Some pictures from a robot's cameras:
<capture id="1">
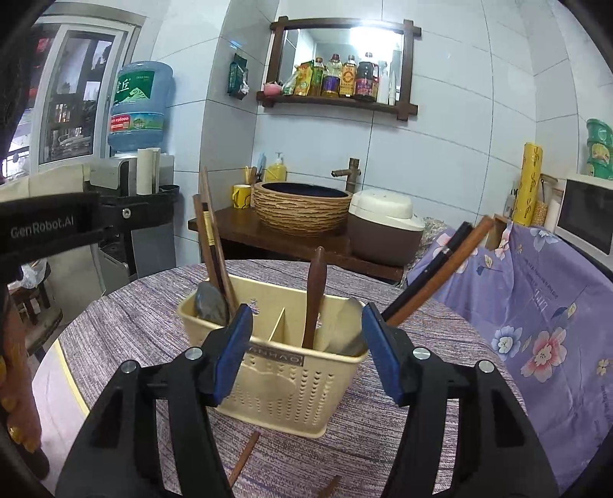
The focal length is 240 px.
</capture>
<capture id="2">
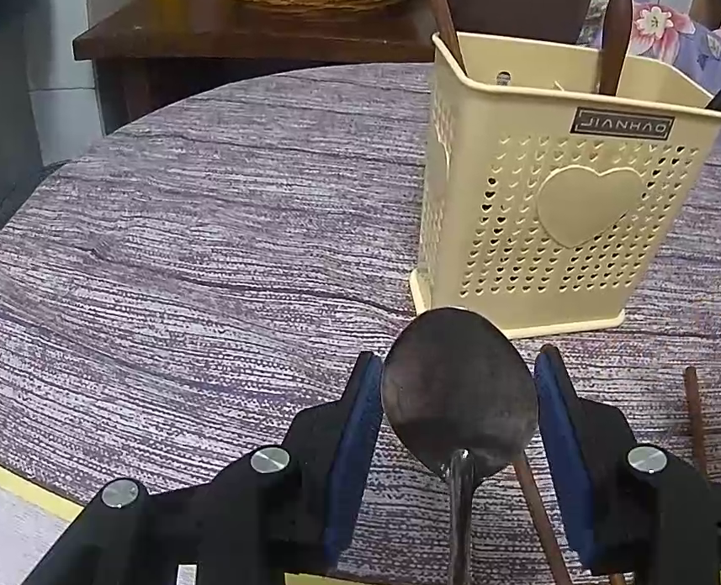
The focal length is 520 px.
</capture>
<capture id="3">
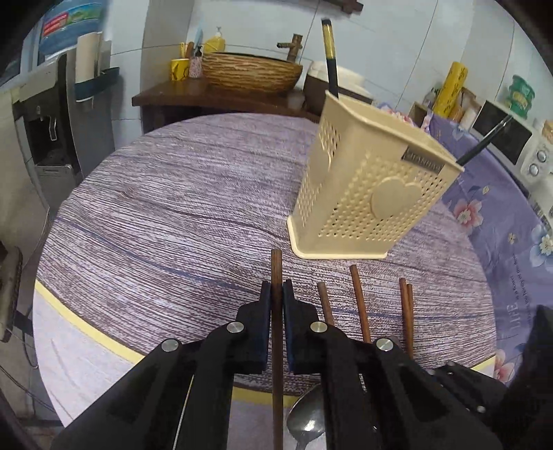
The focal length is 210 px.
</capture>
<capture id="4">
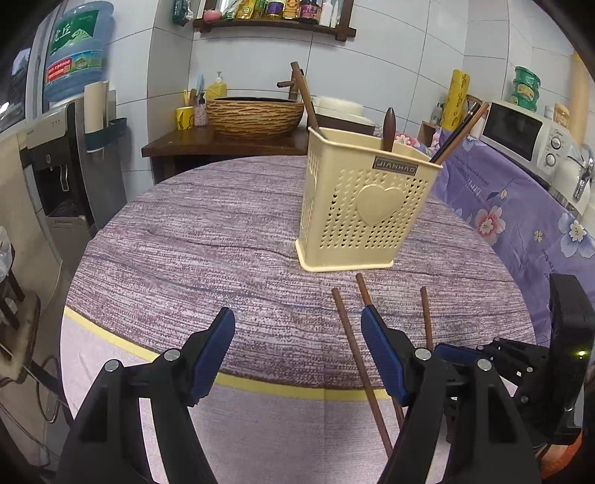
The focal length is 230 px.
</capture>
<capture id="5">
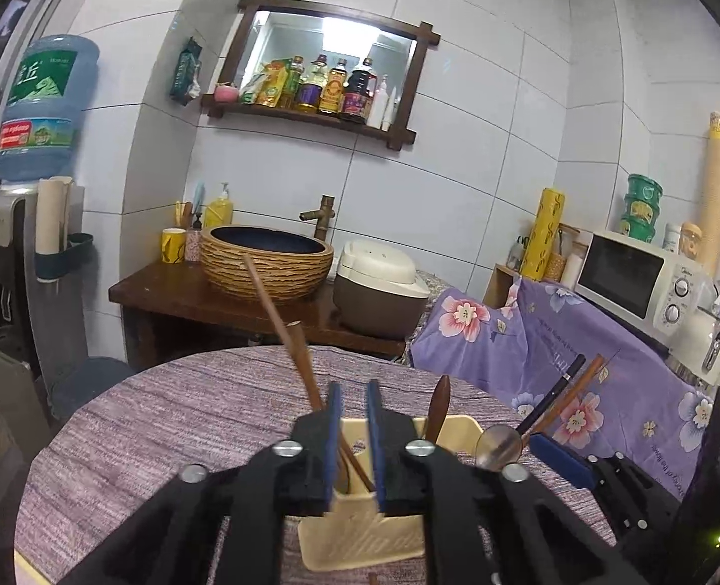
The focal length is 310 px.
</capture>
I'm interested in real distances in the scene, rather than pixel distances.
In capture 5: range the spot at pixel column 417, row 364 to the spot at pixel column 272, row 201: 75 cm
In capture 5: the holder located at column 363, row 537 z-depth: 18 cm
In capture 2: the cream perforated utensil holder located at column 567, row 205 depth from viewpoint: 22 cm
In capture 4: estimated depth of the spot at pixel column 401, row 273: 29 cm
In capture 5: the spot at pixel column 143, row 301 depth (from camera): 63 cm
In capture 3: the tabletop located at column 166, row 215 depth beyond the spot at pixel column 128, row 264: 5 cm
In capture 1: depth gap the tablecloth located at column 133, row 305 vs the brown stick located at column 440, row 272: 23 cm
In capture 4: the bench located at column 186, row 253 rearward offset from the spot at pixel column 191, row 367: 19 cm
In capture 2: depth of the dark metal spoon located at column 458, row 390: 12 cm
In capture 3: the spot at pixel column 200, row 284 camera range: 18 cm
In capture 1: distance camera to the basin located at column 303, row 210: 73 cm
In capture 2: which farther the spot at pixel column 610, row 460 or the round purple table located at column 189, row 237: The round purple table located at column 189, row 237
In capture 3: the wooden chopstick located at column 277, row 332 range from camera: 11 cm
